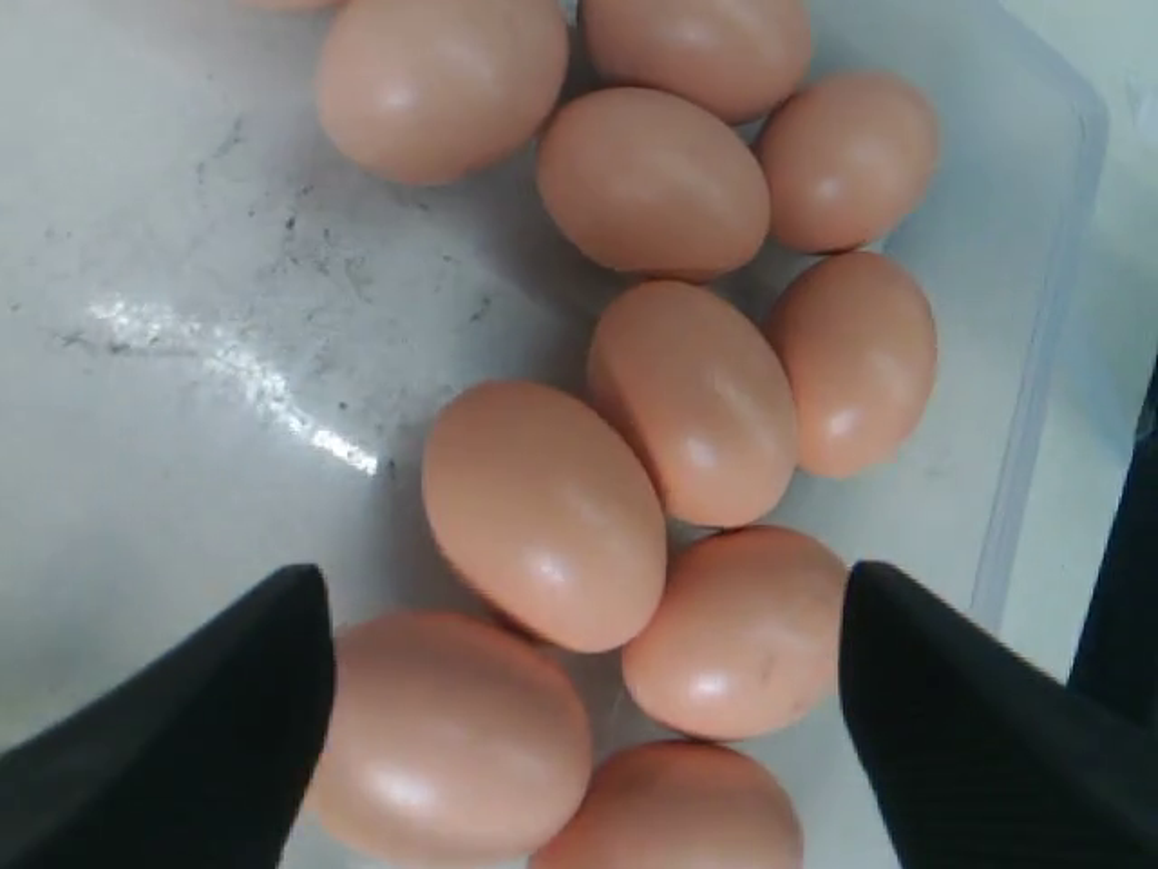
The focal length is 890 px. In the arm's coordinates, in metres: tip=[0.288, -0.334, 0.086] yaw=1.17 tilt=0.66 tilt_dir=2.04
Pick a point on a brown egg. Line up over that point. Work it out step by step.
Brown egg: pixel (654, 189)
Going straight down, the gripper lands at: (455, 596)
Error right in the picture ≈ 0.041 m
Error up in the picture ≈ 0.083 m
Picture right, in the arm's axes = (cos(yaw), sin(yaw)) = (cos(1.17), sin(1.17)) = (0.390, 0.921)
Picture up, in the arm's axes = (-sin(yaw), cos(yaw)) = (-0.921, 0.390)
Move = error right × picture right + error up × picture up = 0.041 × (0.390, 0.921) + 0.083 × (-0.921, 0.390) = (-0.060, 0.070) m
New position = tip + move = (0.288, -0.334) + (-0.060, 0.070) = (0.228, -0.264) m
Length of the move = √((-0.060)² + 0.070²) = 0.092 m
Lined up already (within 0.02 m)? 0.092 ≥ 0.02, so no
